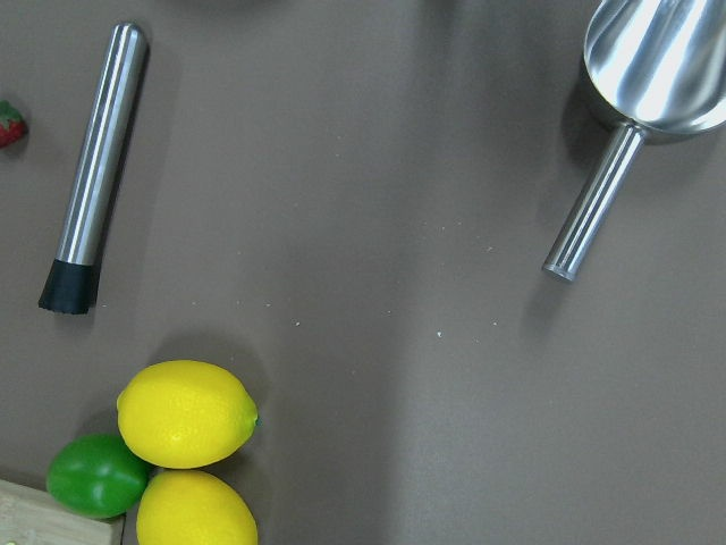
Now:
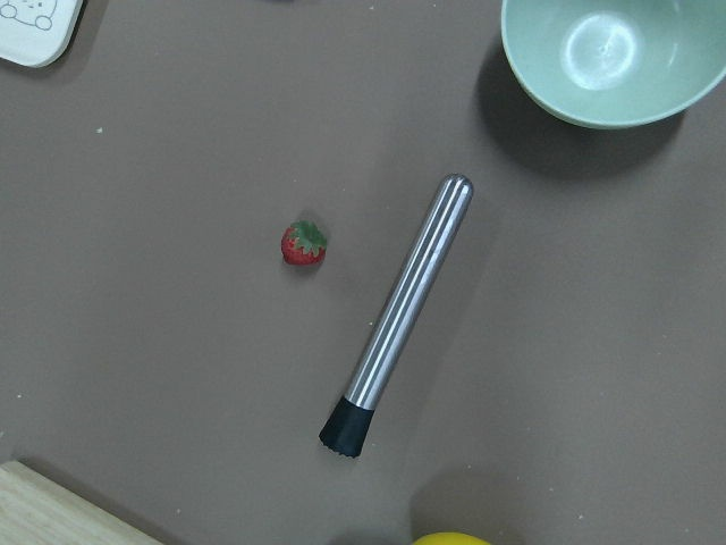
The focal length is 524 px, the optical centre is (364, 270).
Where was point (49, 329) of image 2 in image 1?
out of view
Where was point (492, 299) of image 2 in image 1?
[187, 137]
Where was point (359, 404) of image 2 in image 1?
[70, 261]
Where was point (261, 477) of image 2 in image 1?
[9, 366]
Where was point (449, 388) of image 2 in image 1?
[164, 232]
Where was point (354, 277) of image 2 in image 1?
[60, 148]
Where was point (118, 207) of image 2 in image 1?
out of view
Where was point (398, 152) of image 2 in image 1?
[79, 18]
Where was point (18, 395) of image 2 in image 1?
out of view
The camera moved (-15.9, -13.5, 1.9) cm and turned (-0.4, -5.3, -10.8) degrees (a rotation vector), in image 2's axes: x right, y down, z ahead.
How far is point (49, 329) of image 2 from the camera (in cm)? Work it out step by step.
In image 1: out of view, so can't triangulate
Depth by eye ≈ 44.6 cm
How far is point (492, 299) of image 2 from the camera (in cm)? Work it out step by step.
In image 1: (187, 137)
Lens distortion: small
Corrected for the turn = (187, 137) rotated by (0.4, 5.3, 10.8) degrees = (266, 111)
Shift in x = 266 - 492 = -226 px
Pixels from centre = 266 - 364 = -98 px
Depth = (focal length * move right - pixels from centre * move ahead) / shift = (524 * (-15.9) - (-98) * 1.9) / (-226) = (-8331.6 - (-186.2)) / (-226) = -8145.4 / (-226) = 36.0 cm
